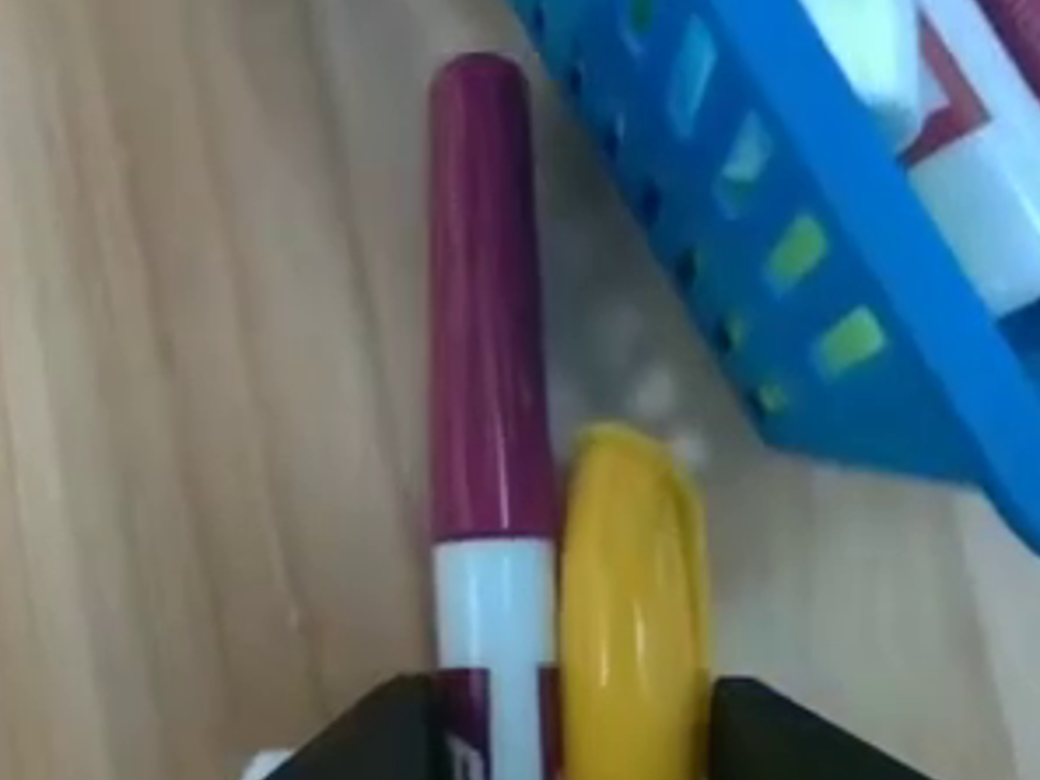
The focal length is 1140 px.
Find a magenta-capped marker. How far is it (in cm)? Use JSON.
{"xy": [491, 372], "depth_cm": 10.0}
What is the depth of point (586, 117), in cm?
10.7
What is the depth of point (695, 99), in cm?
8.1
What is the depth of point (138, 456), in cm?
10.7
